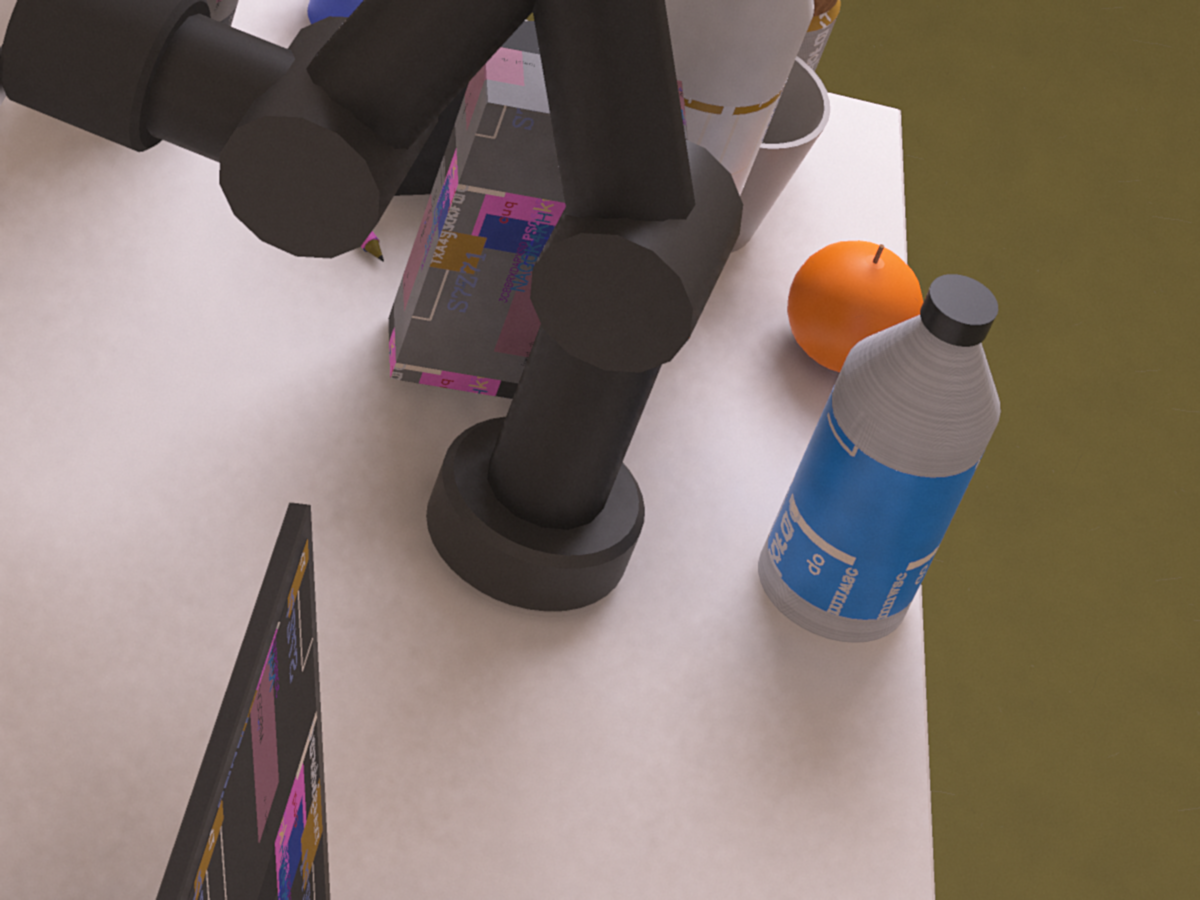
- depth from camera for the bottle at (885, 469)
Use metres. A rough figure will do.
- about 1.9 m
- In this photo, does the spot at pixel (846, 471) lie less than 1 m from the point the shot was taken from?
- no
- Ranking the spot at pixel (735, 250) and the spot at pixel (996, 333) by distance from the camera, which comes out farther?
- the spot at pixel (996, 333)
- Any idea how far the spot at pixel (668, 899) is from the spot at pixel (607, 727) (metres)? A rough figure will do.
- about 0.1 m
- Please tell me the depth of the spot at pixel (668, 899) as seen from the camera. Use metres. A rough figure will do.
- about 1.8 m
- how far away is the spot at pixel (768, 546) from the bottle at (885, 469)
Use metres. A rough figure will do.
- about 0.1 m
- Give an estimate of the distance between the spot at pixel (735, 250) and the spot at pixel (342, 340). Use metres. A rough figure will do.
- about 0.2 m
